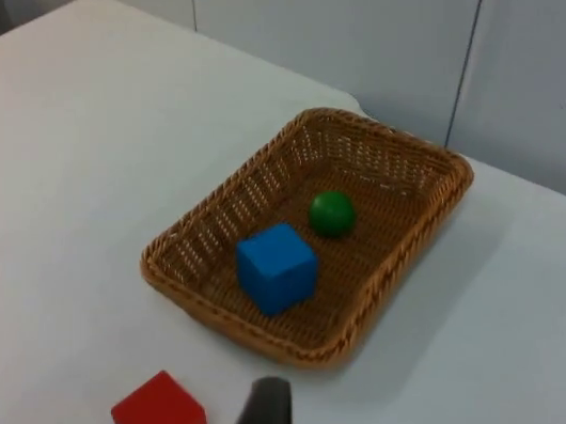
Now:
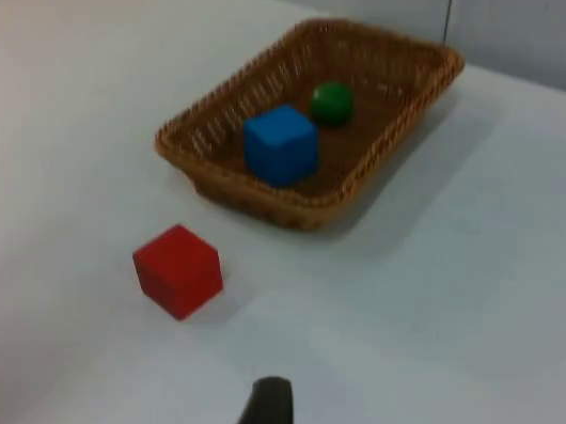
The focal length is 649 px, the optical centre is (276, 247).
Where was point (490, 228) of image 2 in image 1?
[499, 370]
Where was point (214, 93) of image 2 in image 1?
[207, 201]
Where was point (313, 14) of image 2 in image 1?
[313, 90]
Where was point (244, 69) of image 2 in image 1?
[240, 171]
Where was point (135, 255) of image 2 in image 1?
[113, 412]
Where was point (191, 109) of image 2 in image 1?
[182, 221]
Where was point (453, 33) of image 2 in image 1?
[461, 121]
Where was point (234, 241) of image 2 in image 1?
[223, 376]
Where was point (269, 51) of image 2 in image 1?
[267, 149]
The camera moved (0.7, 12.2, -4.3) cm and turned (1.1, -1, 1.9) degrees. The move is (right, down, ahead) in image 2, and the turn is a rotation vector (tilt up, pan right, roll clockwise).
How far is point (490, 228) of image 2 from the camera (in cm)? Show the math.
Match in image 1: (499, 370)
Lens distortion: small
Corrected for the turn = (499, 370) rotated by (-1.1, 1, -1.9) degrees = (517, 376)
Shift in y = 376 - 228 = 148 px
Pixels from centre = 376 - 247 = 129 px
Depth = (focal length * move down - pixels from centre * move ahead) / shift = (649 * 12.2 - 129 * (-4.3)) / 148 = (7917.8 - (-554.7)) / 148 = 8472.5 / 148 = 57.2 cm
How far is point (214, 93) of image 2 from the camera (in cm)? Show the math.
Match in image 1: (207, 201)
Lens distortion: small
Corrected for the turn = (207, 201) rotated by (-1.1, 1, -1.9) degrees = (217, 216)
Shift in y = 216 - 93 = 123 px
Pixels from centre = 216 - 247 = -31 px
Depth = (focal length * move down - pixels from centre * move ahead) / shift = (649 * 12.2 - (-31) * (-4.3)) / 123 = (7917.8 - 133.3) / 123 = 7784.5 / 123 = 63.3 cm
